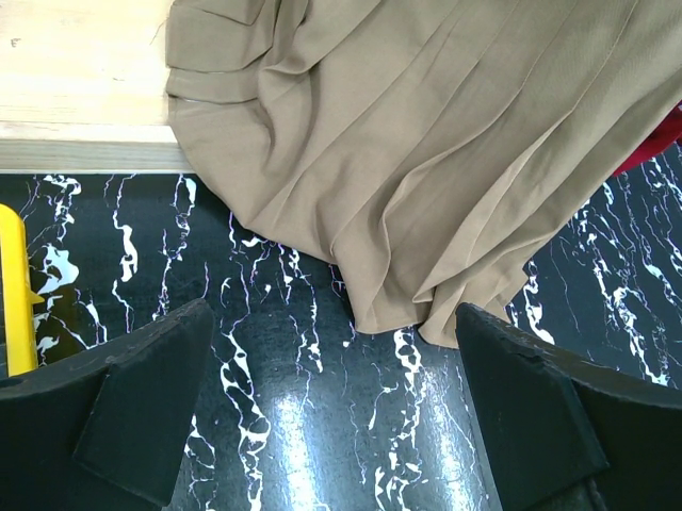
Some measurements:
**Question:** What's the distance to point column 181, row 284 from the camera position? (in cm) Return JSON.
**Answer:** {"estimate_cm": 36.7}

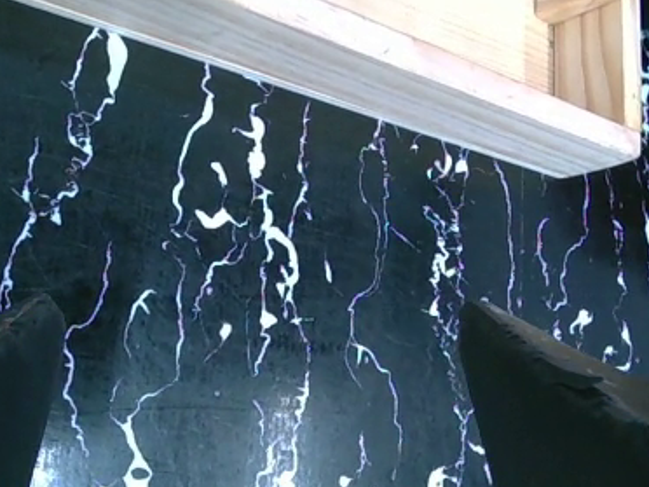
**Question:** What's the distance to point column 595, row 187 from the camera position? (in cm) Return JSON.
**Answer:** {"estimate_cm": 44.3}

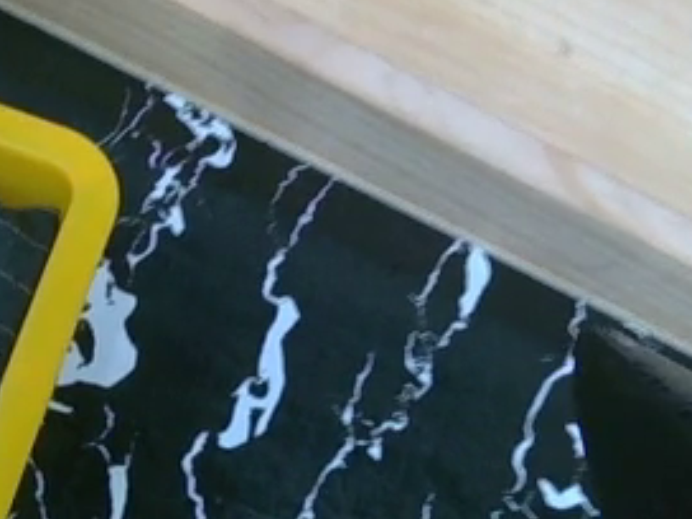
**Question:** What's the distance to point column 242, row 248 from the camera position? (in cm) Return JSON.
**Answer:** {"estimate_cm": 32.5}

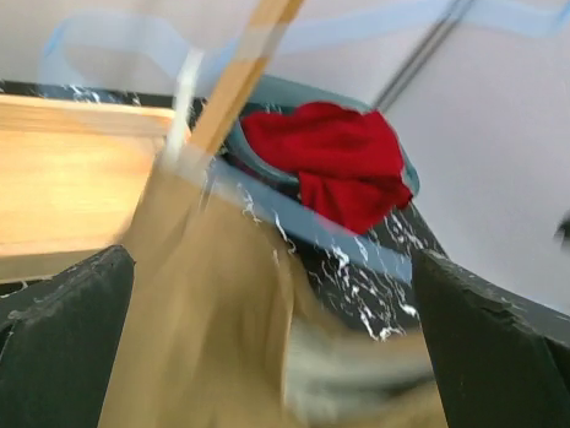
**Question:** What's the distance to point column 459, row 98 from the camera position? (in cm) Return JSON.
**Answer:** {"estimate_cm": 93.2}

